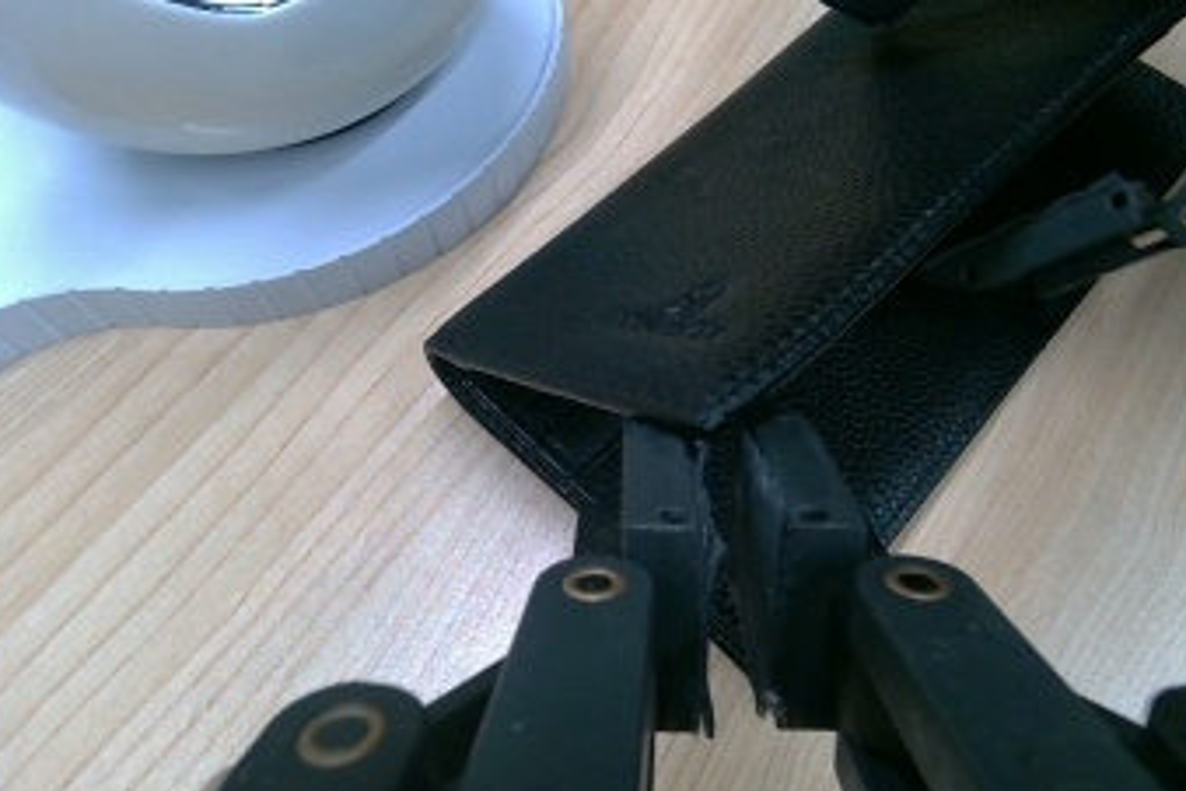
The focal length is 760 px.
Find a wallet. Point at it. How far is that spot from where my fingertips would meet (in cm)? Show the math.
Where the fingertips would meet: at (698, 470), depth ≈ 11.4 cm
Wallet: at (718, 306), depth ≈ 11.5 cm
Ahead = object depth − fingertip depth = 11.5 − 11.4 = 0.1 cm
Right of the fingertips ≈ 0.3 cm
Down from the fingertips ≈ -2.5 cm
Straight-line distance = √(ahead² + right² + down²) = √(0.1² + 0.3² + (-2.5)²) = 2.5 cm
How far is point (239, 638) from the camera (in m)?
0.151
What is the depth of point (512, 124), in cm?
18.8
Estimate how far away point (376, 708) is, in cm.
6.1
